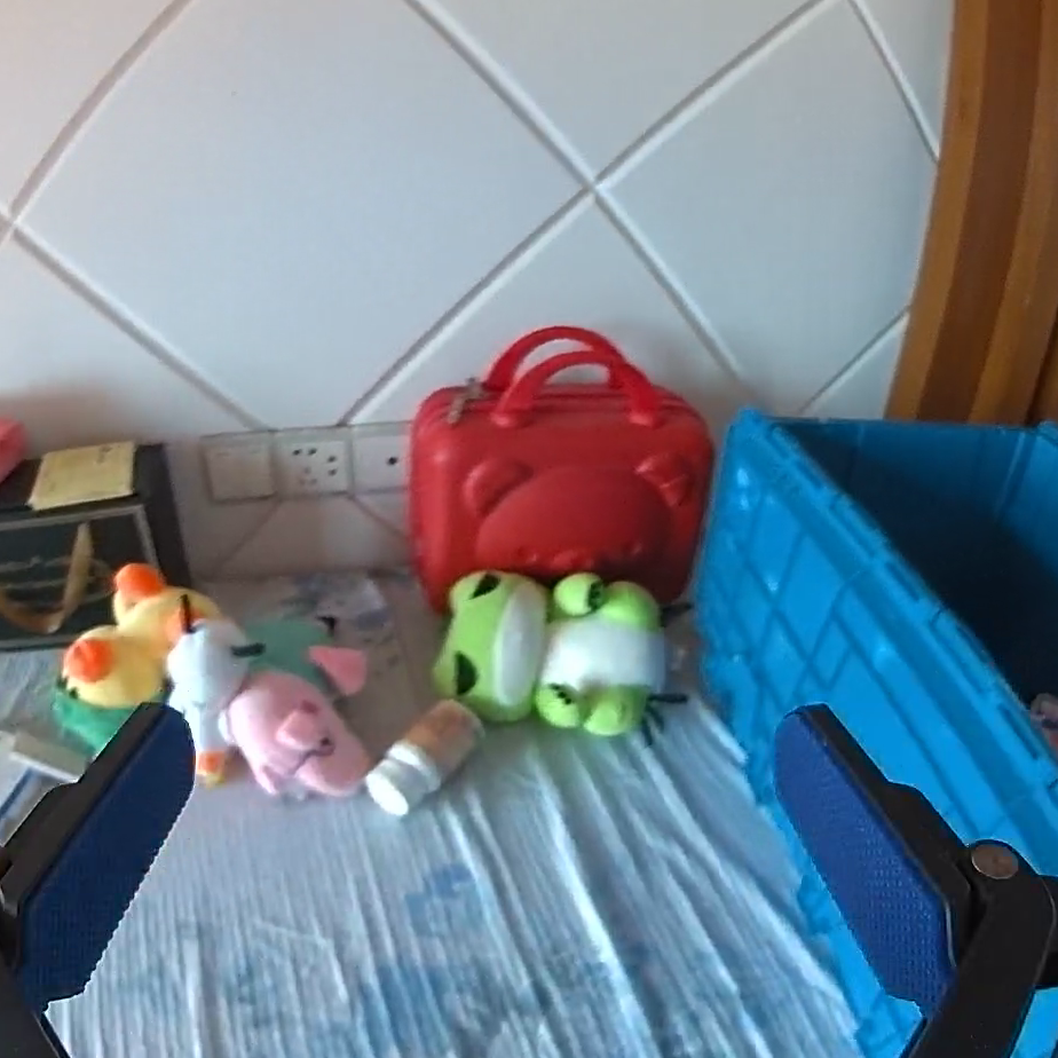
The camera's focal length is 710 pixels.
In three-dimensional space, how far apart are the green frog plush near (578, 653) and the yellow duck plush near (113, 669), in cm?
40.9
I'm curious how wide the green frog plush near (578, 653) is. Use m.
0.127
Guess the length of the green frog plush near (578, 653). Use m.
0.201
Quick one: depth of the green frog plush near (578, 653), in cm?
61.5
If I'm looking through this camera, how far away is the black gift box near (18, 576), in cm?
60.4
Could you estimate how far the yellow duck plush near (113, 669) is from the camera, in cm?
53.4
